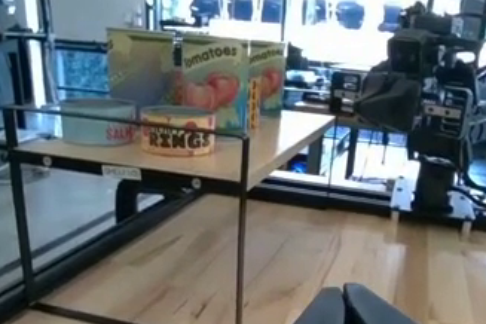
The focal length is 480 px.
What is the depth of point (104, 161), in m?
0.37
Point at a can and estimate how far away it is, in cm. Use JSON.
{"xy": [91, 133], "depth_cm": 41.2}
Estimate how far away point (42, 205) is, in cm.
296.6
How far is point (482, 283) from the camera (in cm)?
55.6
